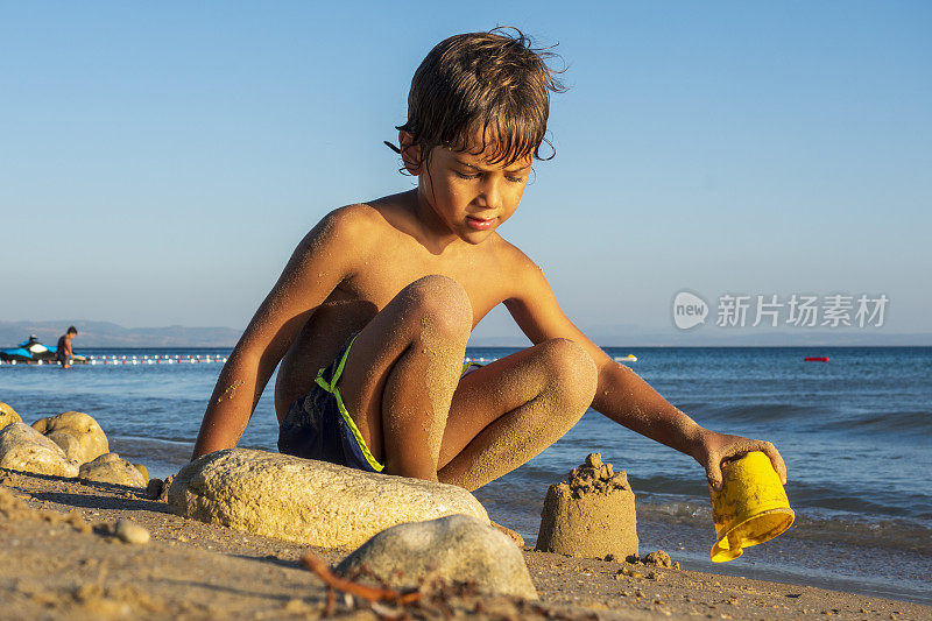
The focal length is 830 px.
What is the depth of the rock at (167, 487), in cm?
333.4
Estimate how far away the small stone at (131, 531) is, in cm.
160.4
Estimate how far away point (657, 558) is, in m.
3.574
